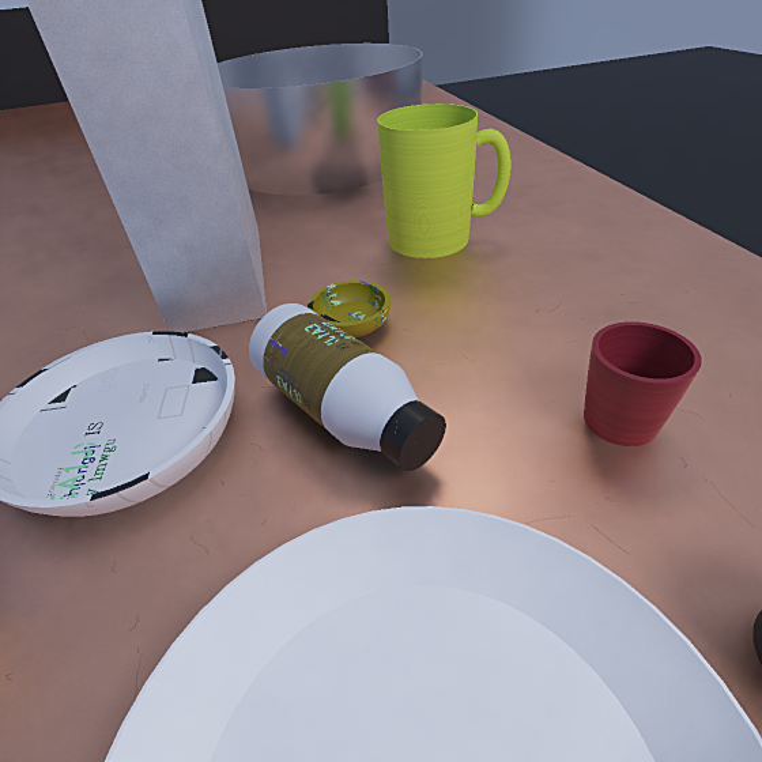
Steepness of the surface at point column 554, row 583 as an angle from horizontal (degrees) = 40
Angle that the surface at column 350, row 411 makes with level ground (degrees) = 59
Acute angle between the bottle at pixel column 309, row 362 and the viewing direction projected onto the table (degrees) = 38
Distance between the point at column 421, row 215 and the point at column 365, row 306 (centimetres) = 9.1
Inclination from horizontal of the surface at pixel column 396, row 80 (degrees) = 89
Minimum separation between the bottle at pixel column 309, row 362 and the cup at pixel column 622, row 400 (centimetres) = 7.3
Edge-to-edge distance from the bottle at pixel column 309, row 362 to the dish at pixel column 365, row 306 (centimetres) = 1.1
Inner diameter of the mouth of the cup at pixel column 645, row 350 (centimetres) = 4.0
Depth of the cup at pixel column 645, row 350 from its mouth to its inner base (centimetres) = 4.0
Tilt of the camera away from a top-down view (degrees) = 49
